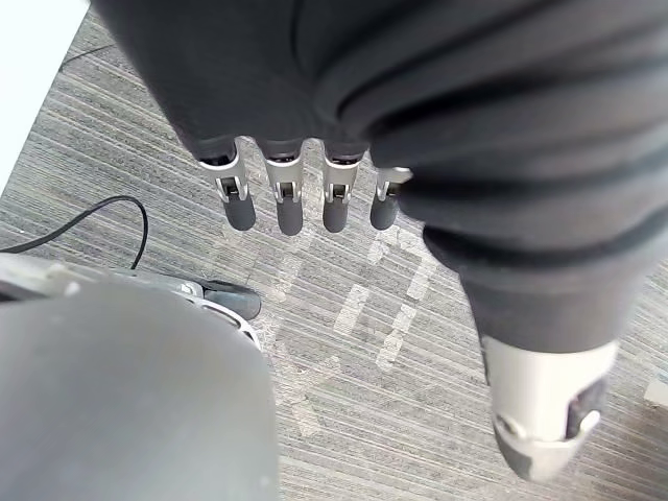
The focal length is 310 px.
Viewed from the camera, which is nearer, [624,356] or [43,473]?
[43,473]

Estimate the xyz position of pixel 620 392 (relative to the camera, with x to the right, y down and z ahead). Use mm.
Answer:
(710, 342, 811)

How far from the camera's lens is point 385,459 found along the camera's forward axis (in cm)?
68.5

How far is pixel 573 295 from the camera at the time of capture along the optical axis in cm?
6.1

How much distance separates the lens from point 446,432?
2.343 feet

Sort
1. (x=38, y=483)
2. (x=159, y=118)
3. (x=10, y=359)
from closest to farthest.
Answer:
(x=38, y=483)
(x=10, y=359)
(x=159, y=118)

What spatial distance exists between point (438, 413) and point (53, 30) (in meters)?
0.992

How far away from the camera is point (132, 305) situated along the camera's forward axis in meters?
0.143

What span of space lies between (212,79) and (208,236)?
617 millimetres

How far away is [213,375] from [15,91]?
0.629 meters

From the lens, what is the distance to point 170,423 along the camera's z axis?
4.27 inches

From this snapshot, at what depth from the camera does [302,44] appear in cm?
6.3

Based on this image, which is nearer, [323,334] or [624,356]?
[323,334]

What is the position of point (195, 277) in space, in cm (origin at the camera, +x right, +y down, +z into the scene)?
(-30.5, 3.5, 65.0)

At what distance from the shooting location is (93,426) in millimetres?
87

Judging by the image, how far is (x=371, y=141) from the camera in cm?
7.7

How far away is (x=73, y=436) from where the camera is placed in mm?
81

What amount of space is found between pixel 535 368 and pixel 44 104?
822mm

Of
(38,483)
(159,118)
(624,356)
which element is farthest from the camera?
(624,356)

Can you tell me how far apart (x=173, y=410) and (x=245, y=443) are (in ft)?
0.125

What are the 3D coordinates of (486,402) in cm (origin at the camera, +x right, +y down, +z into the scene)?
(33.1, 32.9, 73.4)

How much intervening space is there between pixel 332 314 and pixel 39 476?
23.13 inches

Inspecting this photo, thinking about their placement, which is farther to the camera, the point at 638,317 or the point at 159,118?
the point at 638,317
